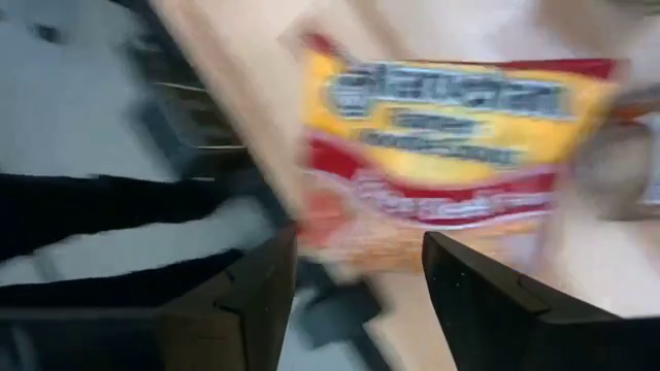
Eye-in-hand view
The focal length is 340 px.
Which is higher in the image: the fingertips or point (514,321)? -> the fingertips
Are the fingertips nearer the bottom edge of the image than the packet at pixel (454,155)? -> yes
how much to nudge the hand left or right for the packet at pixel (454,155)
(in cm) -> right 3.9 cm
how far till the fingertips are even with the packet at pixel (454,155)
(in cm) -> 3.4 cm
